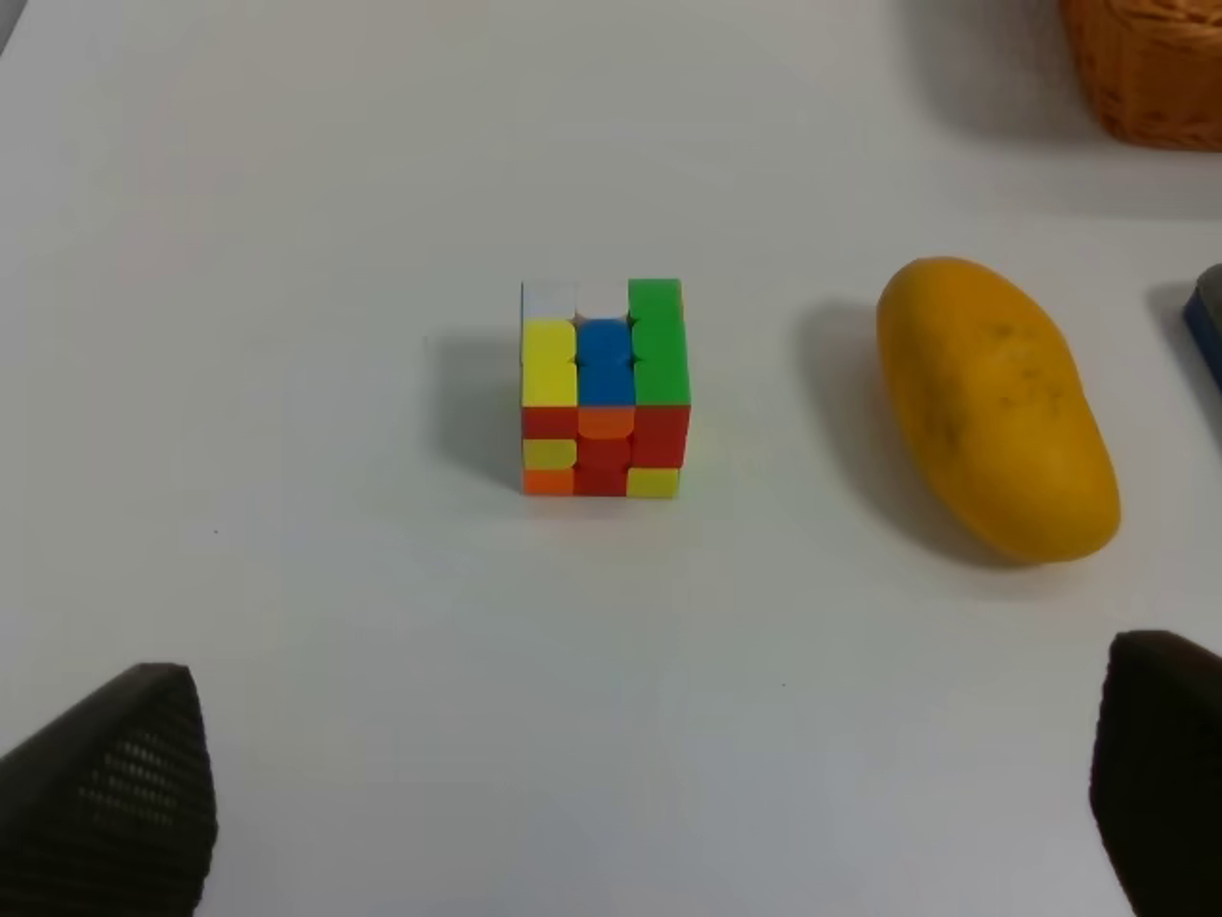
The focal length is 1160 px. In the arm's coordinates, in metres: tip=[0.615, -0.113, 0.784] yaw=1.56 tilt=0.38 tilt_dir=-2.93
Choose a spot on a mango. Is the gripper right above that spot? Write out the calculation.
Mango: at (999, 428)
Spot straight below the gripper: (660, 568)
Error right in the picture ≈ 0.075 m
Error up in the picture ≈ 0.033 m
Picture right, in the arm's axes = (cos(yaw), sin(yaw)) = (cos(1.56), sin(1.56)) = (0.011, 1.000)
Picture up, in the arm's axes = (-sin(yaw), cos(yaw)) = (-1.000, 0.011)
Move = error right × picture right + error up × picture up = 0.075 × (0.011, 1.000) + 0.033 × (-1.000, 0.011) = (-0.032, 0.075) m
Target = tip + move = (0.615, -0.113) + (-0.032, 0.075) = (0.583, -0.038) m
Length of the move = √((-0.032)² + 0.075²) = 0.082 m
Lined up (within 0.02 m)? 0.082 ≥ 0.02, so no
